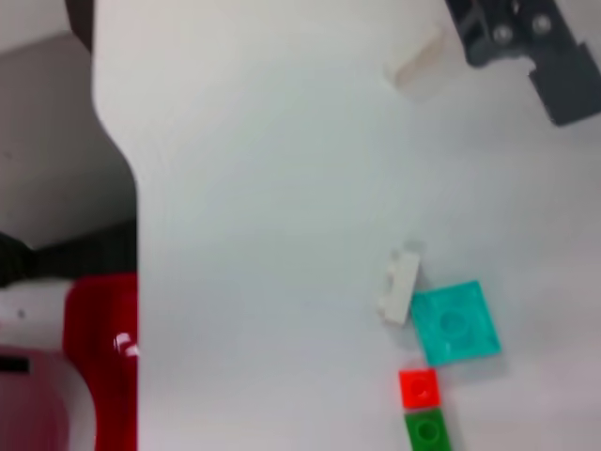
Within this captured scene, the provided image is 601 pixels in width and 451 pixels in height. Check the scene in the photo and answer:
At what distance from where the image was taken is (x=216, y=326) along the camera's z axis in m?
0.266

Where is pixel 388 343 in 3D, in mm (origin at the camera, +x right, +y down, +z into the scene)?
(37, 51, 256)

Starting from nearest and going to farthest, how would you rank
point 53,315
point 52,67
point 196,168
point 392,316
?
point 392,316 < point 196,168 < point 52,67 < point 53,315

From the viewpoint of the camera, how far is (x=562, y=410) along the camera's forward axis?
0.792 ft

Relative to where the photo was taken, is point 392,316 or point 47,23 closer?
point 392,316

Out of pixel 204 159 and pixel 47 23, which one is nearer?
pixel 204 159

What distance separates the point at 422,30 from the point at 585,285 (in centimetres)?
14.9

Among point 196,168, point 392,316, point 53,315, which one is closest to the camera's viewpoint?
point 392,316

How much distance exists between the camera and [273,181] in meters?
0.284

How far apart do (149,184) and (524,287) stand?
18.7 centimetres

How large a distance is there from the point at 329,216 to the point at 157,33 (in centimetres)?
14.3

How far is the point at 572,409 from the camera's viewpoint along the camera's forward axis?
241 millimetres

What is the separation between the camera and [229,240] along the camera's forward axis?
0.277 meters

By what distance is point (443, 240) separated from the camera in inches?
10.47

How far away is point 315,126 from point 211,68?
6.6cm

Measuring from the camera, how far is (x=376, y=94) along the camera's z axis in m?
0.290

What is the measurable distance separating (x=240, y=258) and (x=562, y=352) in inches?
5.89

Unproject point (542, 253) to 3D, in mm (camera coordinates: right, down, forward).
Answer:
(107, 11, 260)

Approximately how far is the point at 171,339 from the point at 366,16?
0.194 m

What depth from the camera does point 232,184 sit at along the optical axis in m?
0.285

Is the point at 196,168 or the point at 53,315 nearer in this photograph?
the point at 196,168

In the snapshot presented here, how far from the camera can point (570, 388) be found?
0.798ft

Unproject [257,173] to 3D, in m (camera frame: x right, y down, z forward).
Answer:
(-0.024, -0.028, 0.286)
